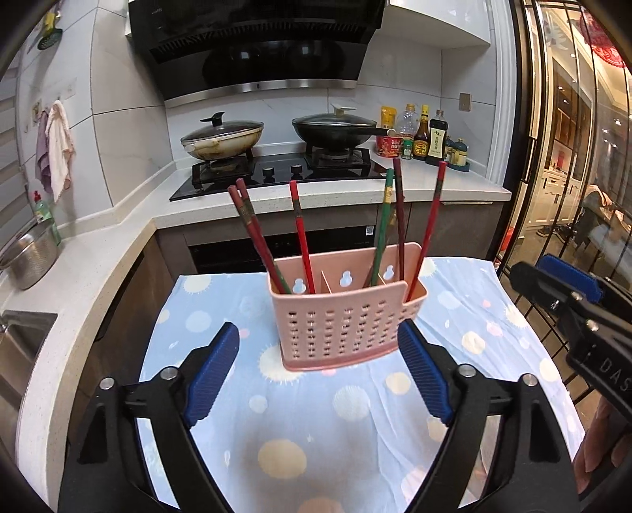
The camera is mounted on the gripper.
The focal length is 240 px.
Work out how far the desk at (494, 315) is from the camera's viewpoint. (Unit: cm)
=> 35.9 cm
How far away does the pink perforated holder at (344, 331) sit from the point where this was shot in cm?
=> 26.4 cm
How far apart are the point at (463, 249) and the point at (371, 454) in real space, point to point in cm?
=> 93.9 cm
